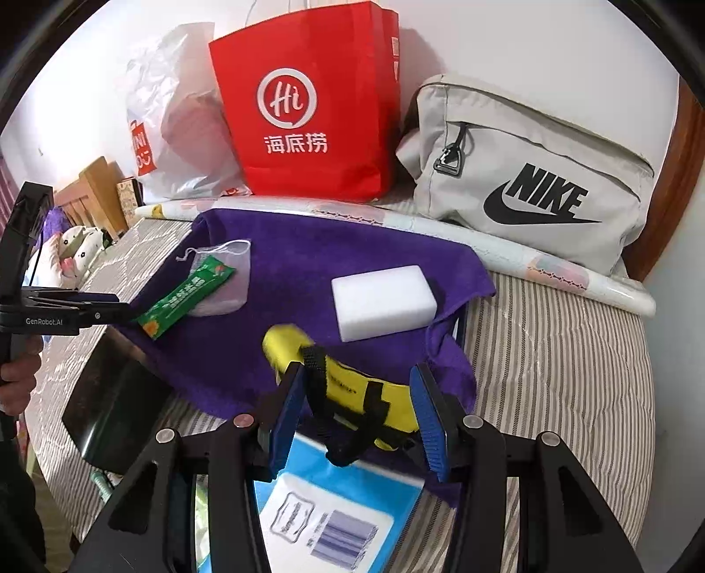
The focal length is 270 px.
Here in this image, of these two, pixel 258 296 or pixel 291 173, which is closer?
pixel 258 296

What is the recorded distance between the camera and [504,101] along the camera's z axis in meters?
0.200

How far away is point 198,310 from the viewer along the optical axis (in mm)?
250

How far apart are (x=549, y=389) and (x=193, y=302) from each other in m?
0.365

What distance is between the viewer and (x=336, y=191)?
35.0 cm

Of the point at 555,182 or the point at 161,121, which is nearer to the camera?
the point at 555,182

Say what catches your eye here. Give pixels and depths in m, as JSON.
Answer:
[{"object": "grey Nike bag", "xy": [529, 176], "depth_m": 0.219}, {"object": "sponge", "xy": [384, 302], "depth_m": 0.216}, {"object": "blue box", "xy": [334, 511], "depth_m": 0.106}, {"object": "yellow pouch", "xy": [353, 384], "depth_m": 0.155}]

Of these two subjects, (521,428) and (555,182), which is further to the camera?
(555,182)

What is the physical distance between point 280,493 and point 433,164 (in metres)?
0.323

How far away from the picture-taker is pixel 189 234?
0.297 metres

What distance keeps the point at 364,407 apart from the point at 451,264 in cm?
16.3

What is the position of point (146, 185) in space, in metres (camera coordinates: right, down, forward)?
(-0.392, -0.212, 0.354)

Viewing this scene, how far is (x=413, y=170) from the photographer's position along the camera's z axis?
30.7 centimetres

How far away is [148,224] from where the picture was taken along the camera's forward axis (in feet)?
1.318

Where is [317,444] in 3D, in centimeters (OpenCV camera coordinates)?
(-2.2, 7.8, 13.0)

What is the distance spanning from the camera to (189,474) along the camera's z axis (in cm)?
6.0

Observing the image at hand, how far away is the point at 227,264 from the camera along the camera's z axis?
293mm

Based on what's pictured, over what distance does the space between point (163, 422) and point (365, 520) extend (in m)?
0.205
